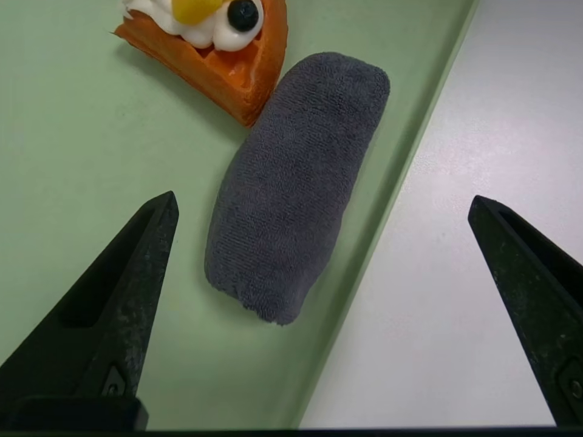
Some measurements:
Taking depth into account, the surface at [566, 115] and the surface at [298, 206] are 0.162 meters apart.
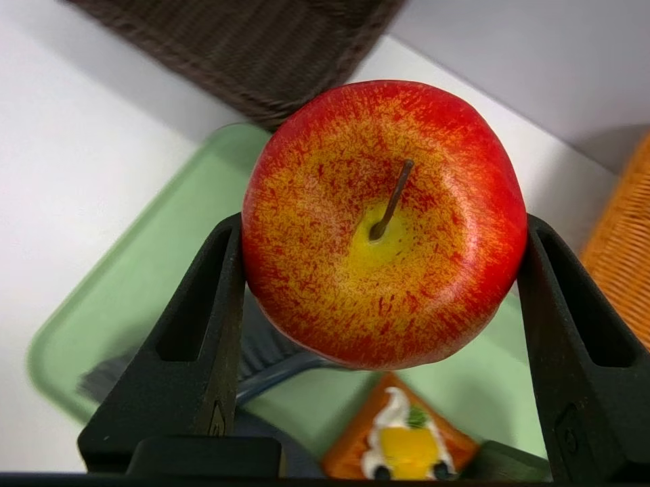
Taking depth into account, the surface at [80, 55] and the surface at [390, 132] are 0.433 meters apart.
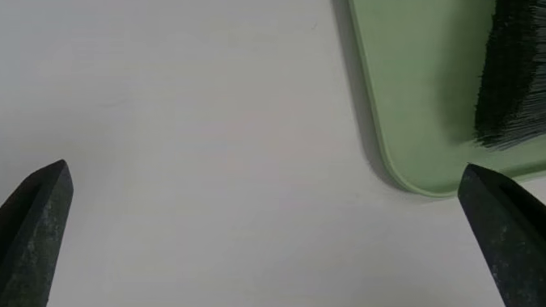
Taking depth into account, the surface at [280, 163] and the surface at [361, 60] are 0.080 meters apart.
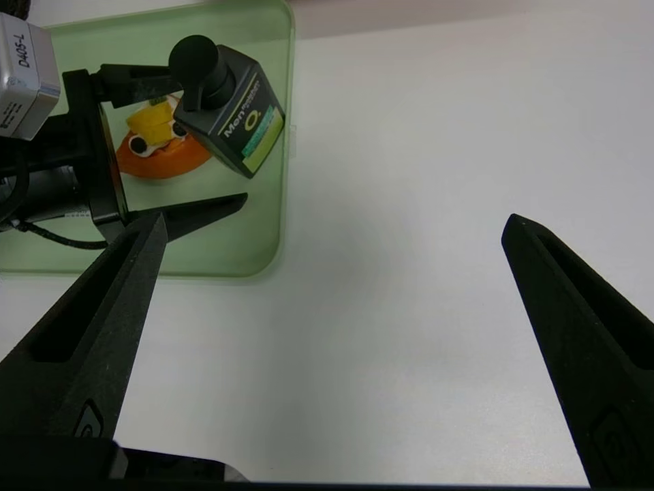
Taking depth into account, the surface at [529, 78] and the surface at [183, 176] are 0.302 meters apart.
